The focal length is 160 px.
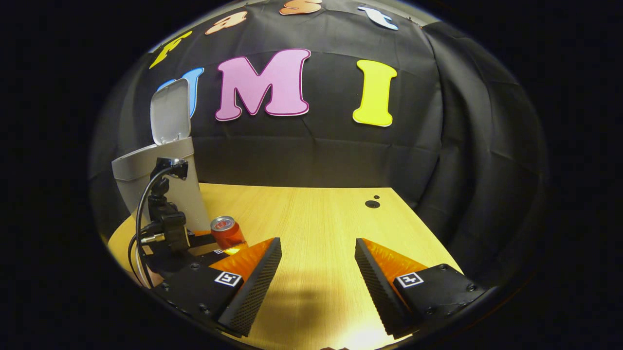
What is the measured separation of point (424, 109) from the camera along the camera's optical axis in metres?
0.466

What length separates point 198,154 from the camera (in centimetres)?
54.0

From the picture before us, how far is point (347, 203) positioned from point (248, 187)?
41.8cm

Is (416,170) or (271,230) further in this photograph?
(416,170)

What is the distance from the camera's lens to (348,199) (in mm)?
554

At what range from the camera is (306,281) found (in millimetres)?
238

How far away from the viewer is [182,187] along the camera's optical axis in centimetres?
24.8

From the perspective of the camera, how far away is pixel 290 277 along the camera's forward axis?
9.69 inches

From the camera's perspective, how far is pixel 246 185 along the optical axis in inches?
25.09

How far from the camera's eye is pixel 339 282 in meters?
0.234

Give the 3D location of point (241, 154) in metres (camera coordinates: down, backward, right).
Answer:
(-0.109, -0.552, -0.284)

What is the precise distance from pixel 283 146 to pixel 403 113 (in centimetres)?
48.8

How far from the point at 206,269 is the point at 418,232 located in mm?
489

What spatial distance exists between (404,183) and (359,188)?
0.735ft

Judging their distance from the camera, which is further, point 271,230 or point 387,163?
point 387,163

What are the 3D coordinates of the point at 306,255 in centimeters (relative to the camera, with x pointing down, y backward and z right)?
(19.3, -30.7, -1.6)

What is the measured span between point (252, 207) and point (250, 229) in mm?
119

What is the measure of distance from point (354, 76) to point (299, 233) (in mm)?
594

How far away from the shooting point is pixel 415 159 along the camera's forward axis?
22.43 inches

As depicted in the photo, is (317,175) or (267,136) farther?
(317,175)

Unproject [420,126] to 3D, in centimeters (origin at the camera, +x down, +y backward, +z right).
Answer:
(-25.4, -50.0, 44.8)

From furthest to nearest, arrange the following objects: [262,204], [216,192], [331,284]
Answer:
1. [216,192]
2. [262,204]
3. [331,284]

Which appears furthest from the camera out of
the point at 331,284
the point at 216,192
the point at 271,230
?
the point at 216,192
